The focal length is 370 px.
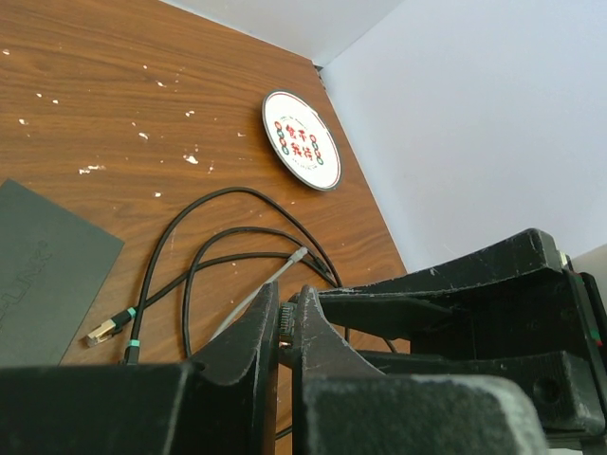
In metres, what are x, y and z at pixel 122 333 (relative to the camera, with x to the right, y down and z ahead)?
(-0.168, 0.092, 0.329)

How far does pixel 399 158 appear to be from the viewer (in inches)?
33.41

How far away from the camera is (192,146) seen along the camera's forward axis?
477mm

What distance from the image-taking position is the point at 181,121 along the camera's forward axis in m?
0.479

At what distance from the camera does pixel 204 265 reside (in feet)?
1.367

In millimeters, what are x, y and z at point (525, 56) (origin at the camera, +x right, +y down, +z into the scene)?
(404, -325, 682)

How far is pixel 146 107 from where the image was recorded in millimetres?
446

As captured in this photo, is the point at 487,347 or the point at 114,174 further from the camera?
the point at 114,174

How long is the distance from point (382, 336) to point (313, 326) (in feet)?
0.395

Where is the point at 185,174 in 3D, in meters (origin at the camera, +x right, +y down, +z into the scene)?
(-0.152, -0.068, 0.451)

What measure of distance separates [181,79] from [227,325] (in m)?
0.500

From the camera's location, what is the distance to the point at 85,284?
0.298 metres

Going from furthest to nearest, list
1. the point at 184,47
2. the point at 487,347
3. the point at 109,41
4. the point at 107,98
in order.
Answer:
the point at 184,47, the point at 109,41, the point at 107,98, the point at 487,347

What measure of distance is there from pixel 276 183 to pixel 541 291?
18.20 inches

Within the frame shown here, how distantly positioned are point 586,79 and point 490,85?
153 mm

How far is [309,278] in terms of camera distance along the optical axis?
1.807 ft

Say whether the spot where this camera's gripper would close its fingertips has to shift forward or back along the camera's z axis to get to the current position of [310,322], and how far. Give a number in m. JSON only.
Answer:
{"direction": "back", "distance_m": 0.048}

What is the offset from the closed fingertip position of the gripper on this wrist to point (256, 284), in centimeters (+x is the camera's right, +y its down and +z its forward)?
(-5.9, 4.5, 32.1)

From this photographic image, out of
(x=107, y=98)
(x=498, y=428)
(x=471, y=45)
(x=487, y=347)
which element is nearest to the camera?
(x=498, y=428)

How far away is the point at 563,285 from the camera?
146 mm

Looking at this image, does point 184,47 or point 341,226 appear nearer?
point 184,47

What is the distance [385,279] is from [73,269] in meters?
0.547

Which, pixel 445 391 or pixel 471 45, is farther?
pixel 471 45

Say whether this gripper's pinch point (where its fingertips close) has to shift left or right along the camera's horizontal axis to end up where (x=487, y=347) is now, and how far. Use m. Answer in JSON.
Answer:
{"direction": "right", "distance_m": 0.089}

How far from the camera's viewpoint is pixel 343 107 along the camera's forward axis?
912 millimetres

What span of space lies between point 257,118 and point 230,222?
21.8cm

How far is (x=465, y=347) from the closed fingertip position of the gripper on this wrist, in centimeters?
9.4
